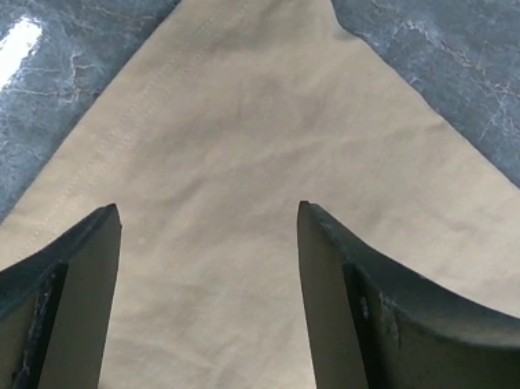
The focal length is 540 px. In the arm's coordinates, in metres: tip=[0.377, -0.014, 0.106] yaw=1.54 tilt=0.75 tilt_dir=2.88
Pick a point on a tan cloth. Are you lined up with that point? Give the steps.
Tan cloth: at (246, 165)
Going straight down, the gripper lands at: (165, 161)
Offset right in the image ≈ 0.036 m
Offset up in the image ≈ -0.004 m
Image right, in the arm's axes = (cos(yaw), sin(yaw)) = (cos(1.54), sin(1.54)) = (0.031, 1.000)
Image up, in the arm's axes = (-sin(yaw), cos(yaw)) = (-1.000, 0.031)
Move = offset right × image right + offset up × image up = 0.036 × (0.031, 1.000) + (-0.004) × (-1.000, 0.031) = (0.005, 0.036) m
Target = tip + move = (0.377, -0.014) + (0.005, 0.036) = (0.382, 0.022) m
Distance to move = √(0.005² + 0.036²) = 0.036 m
Lined up (within 0.02 m)? 0.036 ≥ 0.02, so no
